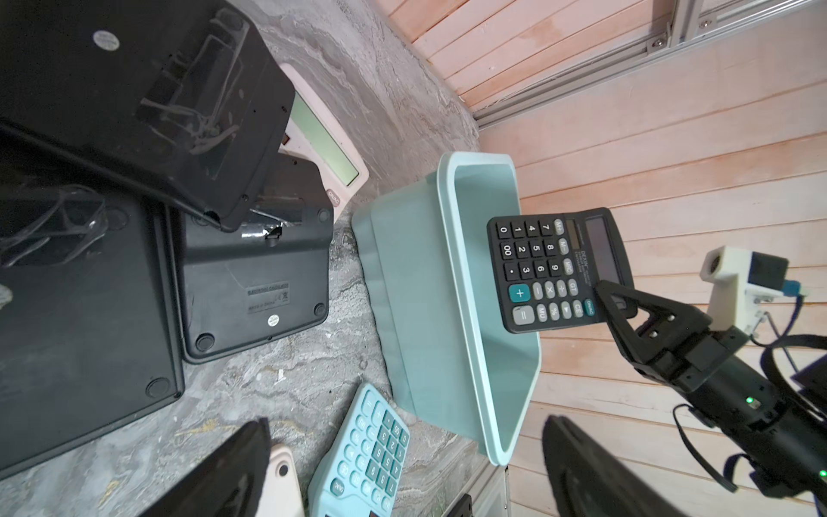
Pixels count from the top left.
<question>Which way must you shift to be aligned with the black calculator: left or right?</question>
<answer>right</answer>
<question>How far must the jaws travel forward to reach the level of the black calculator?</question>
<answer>0.219 m</answer>
